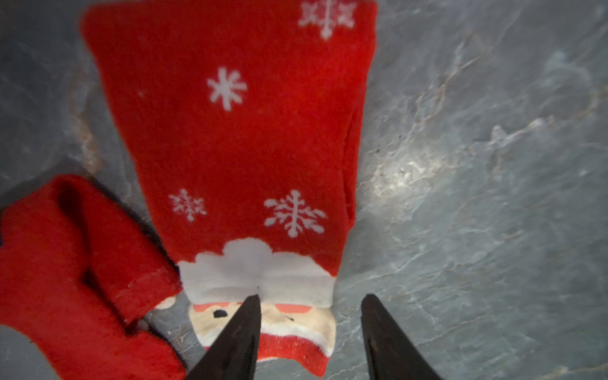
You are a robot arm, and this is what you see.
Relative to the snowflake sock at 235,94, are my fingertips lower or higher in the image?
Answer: Lower
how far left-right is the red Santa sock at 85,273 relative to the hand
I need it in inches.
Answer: Left: 4.0 in
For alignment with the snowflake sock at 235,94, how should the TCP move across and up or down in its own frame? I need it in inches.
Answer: Left: 0.9 in; up: 3.2 in
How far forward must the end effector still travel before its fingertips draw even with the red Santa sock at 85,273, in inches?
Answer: Roughly 0.3 in
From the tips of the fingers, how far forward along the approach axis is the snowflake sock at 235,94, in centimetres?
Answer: Roughly 0.9 cm
